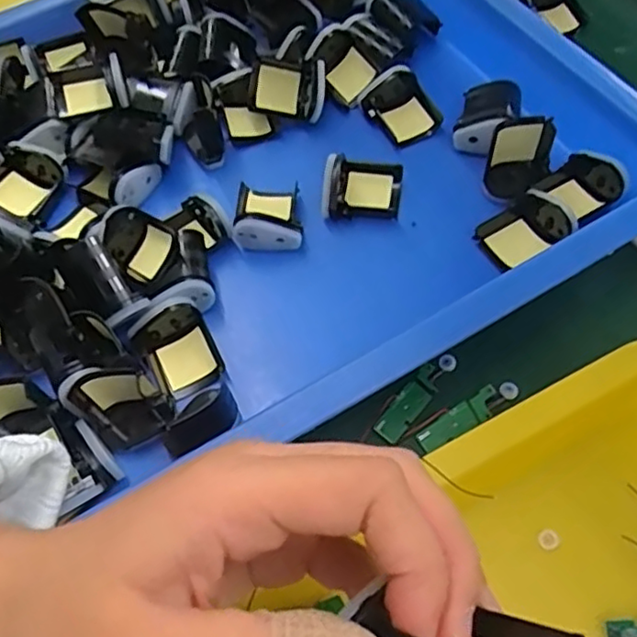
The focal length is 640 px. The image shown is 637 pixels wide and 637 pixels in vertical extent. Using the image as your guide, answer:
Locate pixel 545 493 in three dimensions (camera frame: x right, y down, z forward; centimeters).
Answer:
(9.7, 7.5, 27.4)

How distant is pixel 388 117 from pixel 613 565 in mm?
267

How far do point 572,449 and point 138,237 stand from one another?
0.238m

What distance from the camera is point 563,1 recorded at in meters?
0.449

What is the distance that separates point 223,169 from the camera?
38.1cm

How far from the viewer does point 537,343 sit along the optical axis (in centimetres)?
32.0

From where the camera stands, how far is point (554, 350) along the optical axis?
1.047 ft

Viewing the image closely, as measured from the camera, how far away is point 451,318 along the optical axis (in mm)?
280

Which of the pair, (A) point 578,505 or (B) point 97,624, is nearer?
(B) point 97,624

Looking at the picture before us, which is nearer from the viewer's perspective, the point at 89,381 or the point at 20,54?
the point at 89,381

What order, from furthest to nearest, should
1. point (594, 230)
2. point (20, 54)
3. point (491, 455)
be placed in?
point (20, 54) → point (594, 230) → point (491, 455)

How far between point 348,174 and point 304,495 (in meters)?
0.256

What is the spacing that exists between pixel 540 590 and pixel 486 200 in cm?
19.9

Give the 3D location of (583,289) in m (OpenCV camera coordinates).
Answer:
(0.136, -0.015, 0.330)

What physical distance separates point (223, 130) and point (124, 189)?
0.070 m

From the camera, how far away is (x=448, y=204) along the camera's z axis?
35.6 cm

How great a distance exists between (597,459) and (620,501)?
19 mm

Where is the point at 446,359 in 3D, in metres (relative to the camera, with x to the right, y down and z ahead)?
(0.062, 0.020, 0.311)

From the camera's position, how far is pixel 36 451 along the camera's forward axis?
8.79 inches

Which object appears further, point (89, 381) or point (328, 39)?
point (328, 39)

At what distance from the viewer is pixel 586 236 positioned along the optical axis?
29.6 cm

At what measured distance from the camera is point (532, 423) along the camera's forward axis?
0.266 metres

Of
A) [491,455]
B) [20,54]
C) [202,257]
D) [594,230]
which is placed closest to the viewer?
[491,455]
